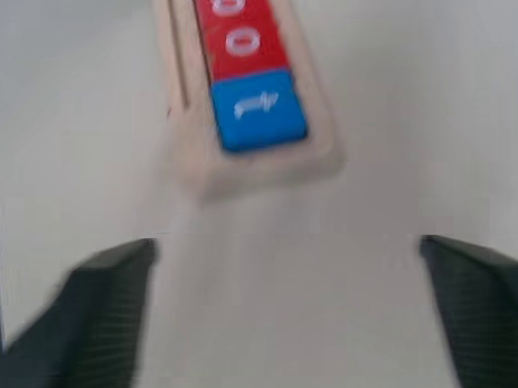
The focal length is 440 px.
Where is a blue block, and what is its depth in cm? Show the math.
Pixel: (259, 112)
Endpoints: (216, 119), (298, 103)
Apparent size = √((298 - 216)² + (119 - 103)²) = 84 px
Physical size ≈ 3.3 cm
Distance from the camera = focal length × physical size / apparent size = 440 × 3.3 / 84 = 17.3 cm
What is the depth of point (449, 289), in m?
0.089
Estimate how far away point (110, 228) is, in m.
0.158
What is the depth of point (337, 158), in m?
0.163
